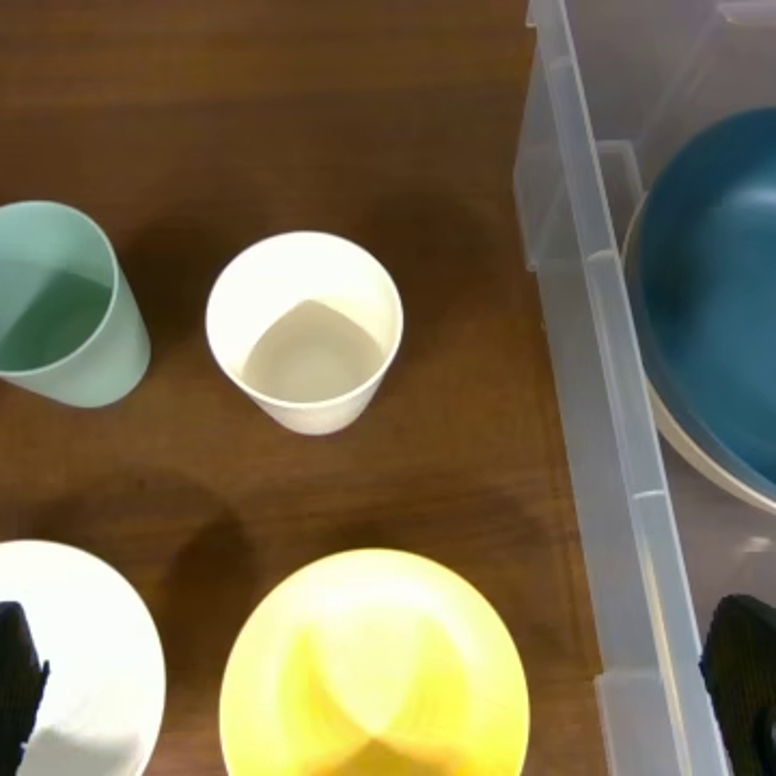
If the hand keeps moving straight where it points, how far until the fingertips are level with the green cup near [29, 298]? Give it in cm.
Close to 24.8 cm.

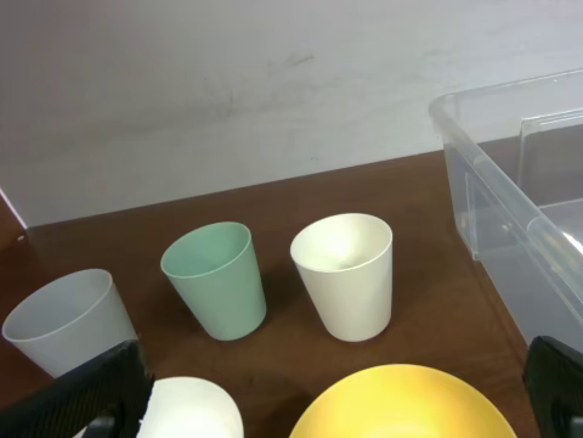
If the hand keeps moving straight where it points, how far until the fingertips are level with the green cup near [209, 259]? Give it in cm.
Close to 24.1 cm.

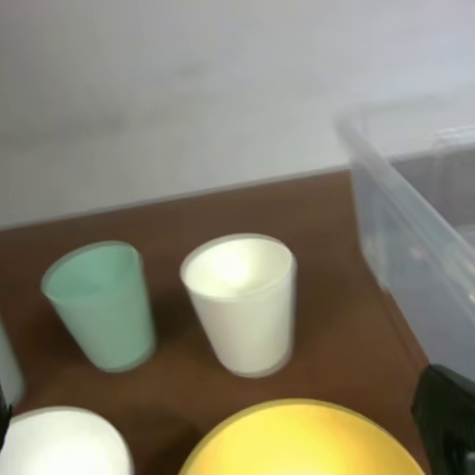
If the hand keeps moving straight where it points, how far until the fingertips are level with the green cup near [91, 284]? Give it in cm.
Close to 24.3 cm.

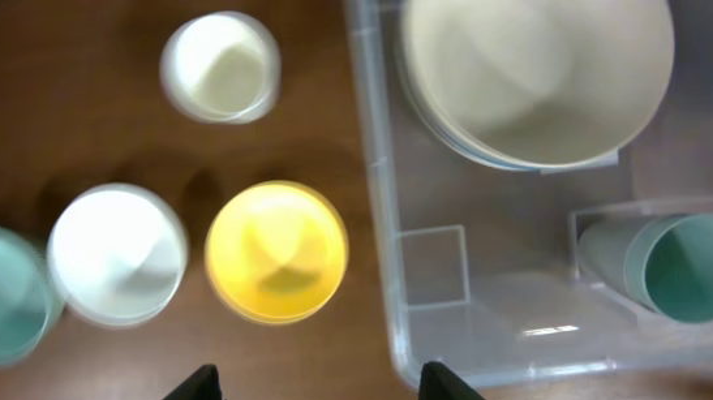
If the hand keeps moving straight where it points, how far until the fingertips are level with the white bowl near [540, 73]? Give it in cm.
Close to 34.0 cm.

